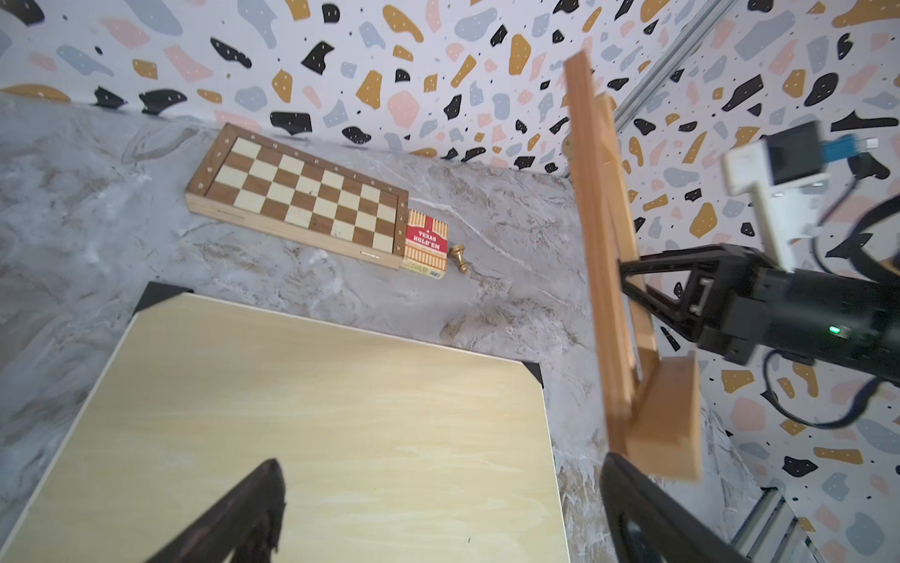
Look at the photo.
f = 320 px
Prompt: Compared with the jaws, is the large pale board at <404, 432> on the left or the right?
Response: left

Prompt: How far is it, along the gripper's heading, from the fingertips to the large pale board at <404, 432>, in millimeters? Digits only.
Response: 173

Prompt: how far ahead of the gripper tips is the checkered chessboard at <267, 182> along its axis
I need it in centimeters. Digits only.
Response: 32.6

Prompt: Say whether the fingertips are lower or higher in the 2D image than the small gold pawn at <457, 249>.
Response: lower

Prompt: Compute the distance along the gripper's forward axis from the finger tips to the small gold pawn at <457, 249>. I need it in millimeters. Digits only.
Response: 395

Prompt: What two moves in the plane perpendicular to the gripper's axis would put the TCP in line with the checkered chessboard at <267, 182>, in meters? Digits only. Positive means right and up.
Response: [-0.209, 0.029]

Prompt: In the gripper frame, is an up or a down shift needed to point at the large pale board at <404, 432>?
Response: down

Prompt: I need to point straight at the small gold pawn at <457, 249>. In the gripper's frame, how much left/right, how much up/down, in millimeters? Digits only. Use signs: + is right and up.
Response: [20, -74]

